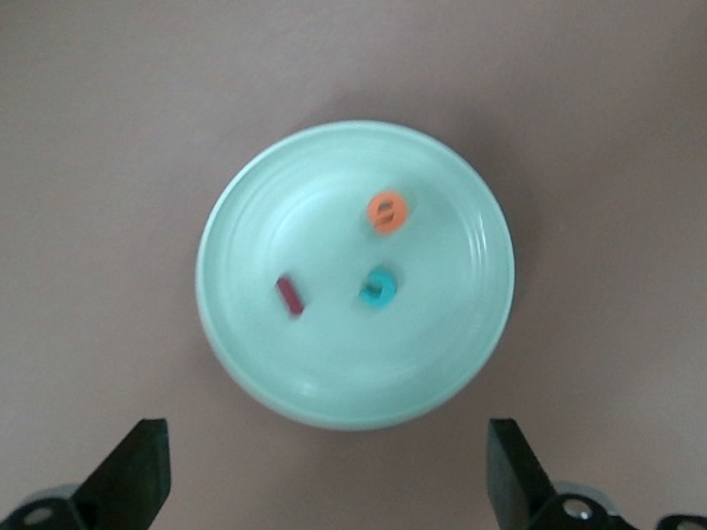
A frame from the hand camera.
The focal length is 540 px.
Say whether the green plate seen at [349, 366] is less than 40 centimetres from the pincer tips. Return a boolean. true
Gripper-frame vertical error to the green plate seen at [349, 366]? 4.9 centimetres down
